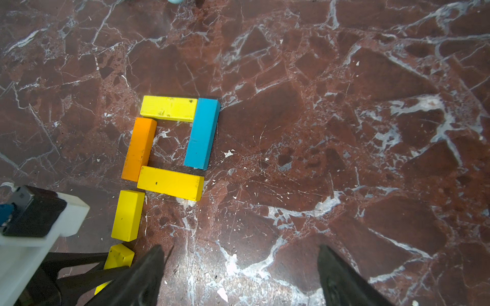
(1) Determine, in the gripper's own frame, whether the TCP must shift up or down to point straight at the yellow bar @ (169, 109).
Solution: up
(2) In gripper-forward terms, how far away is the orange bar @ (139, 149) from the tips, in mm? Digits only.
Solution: 162
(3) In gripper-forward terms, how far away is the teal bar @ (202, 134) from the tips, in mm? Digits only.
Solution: 156
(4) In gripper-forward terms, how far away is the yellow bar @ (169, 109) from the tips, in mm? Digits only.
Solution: 187
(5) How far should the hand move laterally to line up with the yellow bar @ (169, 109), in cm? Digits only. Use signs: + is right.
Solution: -10.3
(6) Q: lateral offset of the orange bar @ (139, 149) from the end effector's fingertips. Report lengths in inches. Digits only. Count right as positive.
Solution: -5.8
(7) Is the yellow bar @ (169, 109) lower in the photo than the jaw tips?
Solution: no
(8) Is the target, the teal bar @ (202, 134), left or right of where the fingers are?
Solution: left
